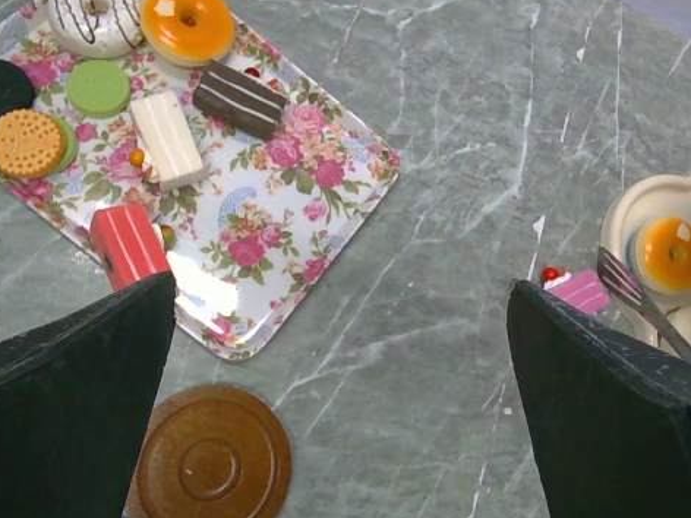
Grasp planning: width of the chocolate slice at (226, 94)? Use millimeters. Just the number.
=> 37
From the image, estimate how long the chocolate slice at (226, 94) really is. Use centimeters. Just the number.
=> 6.5
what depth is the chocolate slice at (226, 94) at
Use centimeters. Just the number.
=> 43.1
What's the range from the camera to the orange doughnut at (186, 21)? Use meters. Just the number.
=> 0.441
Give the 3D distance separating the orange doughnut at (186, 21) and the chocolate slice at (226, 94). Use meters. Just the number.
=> 0.069
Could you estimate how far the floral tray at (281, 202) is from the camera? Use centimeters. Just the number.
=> 44.9
